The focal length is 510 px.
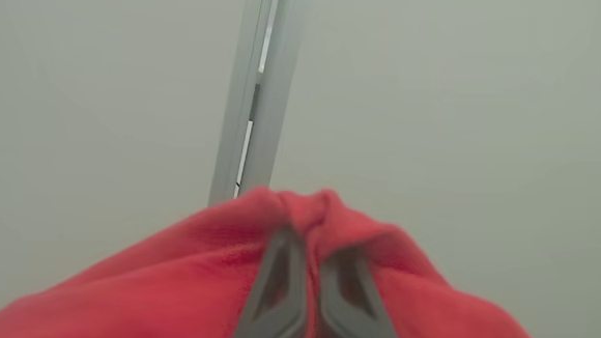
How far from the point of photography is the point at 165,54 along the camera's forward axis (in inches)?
22.64

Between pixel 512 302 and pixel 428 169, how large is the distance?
29.4cm

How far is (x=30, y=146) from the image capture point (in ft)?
1.791

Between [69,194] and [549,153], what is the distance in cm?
69.1

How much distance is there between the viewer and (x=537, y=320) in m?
0.867

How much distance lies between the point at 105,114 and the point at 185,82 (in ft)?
0.308

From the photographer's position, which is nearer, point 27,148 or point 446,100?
point 27,148

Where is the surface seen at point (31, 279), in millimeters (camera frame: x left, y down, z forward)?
(296, 122, 574)

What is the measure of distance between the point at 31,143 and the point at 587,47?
2.579 ft

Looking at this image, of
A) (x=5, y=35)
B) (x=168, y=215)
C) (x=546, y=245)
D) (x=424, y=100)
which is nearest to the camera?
(x=5, y=35)

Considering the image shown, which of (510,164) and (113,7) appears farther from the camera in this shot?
(510,164)

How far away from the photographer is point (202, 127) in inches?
23.92

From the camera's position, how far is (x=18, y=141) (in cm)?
54.0

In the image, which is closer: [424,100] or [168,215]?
[168,215]

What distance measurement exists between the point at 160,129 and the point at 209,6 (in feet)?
0.487

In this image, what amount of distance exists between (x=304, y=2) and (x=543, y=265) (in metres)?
0.588

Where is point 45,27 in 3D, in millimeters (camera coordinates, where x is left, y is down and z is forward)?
(258, -143, 527)

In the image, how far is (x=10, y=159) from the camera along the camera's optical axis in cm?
54.2

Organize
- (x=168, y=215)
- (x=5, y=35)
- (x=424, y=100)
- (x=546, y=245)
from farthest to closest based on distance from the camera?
1. (x=546, y=245)
2. (x=424, y=100)
3. (x=168, y=215)
4. (x=5, y=35)

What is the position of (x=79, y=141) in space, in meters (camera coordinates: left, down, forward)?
(0.238, -0.029, 0.562)

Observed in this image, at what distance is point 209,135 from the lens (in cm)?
61.3

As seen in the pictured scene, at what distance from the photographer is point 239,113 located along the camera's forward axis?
625mm

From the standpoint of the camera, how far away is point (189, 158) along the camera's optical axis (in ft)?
2.000
